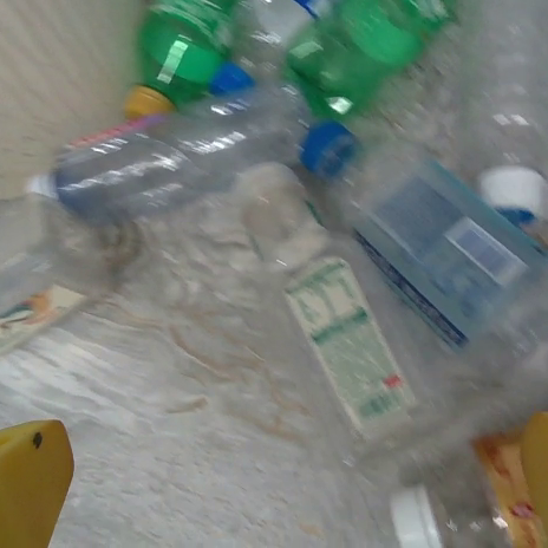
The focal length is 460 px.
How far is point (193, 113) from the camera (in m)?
0.274
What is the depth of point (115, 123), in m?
0.327
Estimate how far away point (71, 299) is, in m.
0.266
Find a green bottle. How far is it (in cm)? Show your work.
Position in the image: (184, 43)
Edges: (140, 30), (222, 61)
Size in the image = sqrt((222 - 140)**2 + (61 - 30)**2) = 88 px
Real size ~ 5.8 cm
Depth = focal length * real size / size in the image = 460 * 5.8 / 88 = 30.3 cm
